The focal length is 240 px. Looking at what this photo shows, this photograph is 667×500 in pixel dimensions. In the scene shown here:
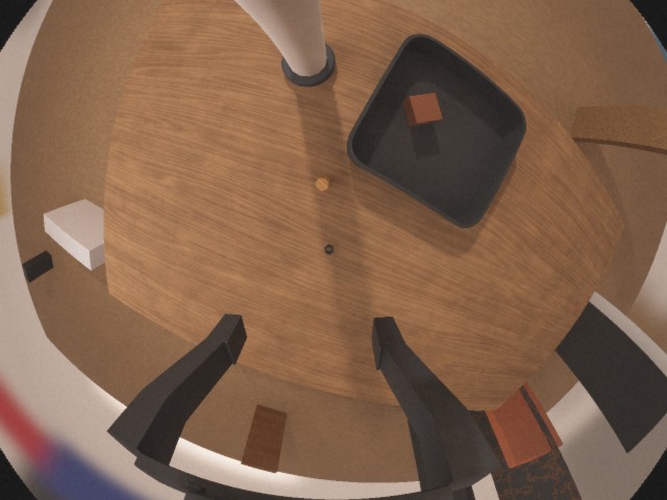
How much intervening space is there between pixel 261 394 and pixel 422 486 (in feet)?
5.216

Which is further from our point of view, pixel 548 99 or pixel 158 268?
pixel 548 99

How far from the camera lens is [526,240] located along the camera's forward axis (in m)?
0.433

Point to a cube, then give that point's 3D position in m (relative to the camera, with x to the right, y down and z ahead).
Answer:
(422, 109), at (0.137, -0.216, 0.310)

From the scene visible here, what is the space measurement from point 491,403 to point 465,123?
992 mm

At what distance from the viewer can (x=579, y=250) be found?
0.437 meters

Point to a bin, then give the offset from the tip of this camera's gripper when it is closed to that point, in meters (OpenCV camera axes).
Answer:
(446, 148), offset (0.216, -0.223, 0.250)

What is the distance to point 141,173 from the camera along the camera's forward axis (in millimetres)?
393

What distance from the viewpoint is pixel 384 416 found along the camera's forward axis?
1.824 meters

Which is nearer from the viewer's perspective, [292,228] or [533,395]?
[292,228]

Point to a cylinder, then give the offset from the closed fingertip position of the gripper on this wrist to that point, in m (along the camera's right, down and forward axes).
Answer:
(322,183), offset (-0.002, -0.141, 0.229)

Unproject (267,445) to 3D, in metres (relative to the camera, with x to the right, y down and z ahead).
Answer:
(-0.536, 1.584, 1.454)

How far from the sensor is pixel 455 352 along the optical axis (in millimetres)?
555

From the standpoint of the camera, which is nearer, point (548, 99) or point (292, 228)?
point (292, 228)

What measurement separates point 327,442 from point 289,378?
2.294m

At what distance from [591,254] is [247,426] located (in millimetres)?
3002

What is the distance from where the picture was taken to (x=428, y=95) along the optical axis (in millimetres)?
301

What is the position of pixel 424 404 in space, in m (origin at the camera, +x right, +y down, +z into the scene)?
(0.031, 0.053, 0.067)

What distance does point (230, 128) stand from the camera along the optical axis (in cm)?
36.9

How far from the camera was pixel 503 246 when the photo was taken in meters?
0.440
